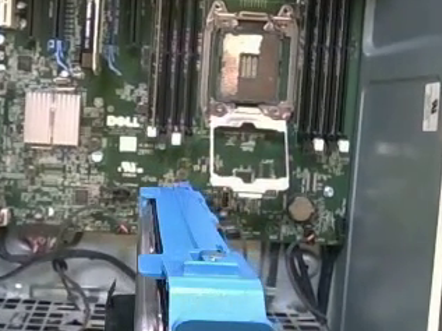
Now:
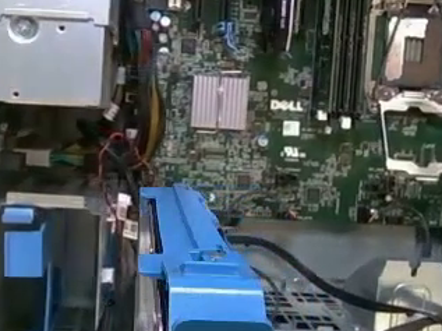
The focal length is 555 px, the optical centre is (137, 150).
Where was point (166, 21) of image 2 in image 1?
[0, 39]
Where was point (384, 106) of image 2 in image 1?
[215, 122]
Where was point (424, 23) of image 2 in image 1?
[259, 39]
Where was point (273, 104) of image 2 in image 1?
[110, 120]
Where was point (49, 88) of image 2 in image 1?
out of view
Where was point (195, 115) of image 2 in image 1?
[29, 131]
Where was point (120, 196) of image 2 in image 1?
out of view
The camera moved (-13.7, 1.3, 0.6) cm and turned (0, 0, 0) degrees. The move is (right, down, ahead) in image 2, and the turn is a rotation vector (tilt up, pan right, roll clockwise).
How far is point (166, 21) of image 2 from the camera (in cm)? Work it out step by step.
Match in image 1: (0, 39)
Lens distortion: small
Without the rotation = (0, 39) rotated by (0, 0, 0) degrees = (0, 39)
Parallax in x = 0 - 166 = -166 px
Pixels from centre = 0 - 137 = -137 px
Depth = (focal length · move right - pixels from centre · move ahead) / parallax = (555 · (-13.7) - (-137) · 0.6) / (-166) = (-7603.5 - (-82.2)) / (-166) = -7521.3 / (-166) = 45.3 cm
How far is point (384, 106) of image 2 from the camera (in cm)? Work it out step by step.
Match in image 1: (215, 122)
Lens distortion: small
Without the rotation = (215, 122) rotated by (0, 0, 0) degrees = (215, 122)
Parallax in x = 215 - 384 = -169 px
Pixels from centre = 215 - 137 = 78 px
Depth = (focal length · move right - pixels from centre · move ahead) / parallax = (555 · (-13.7) - 78 · 0.6) / (-169) = (-7603.5 - 46.8) / (-169) = -7650.3 / (-169) = 45.3 cm
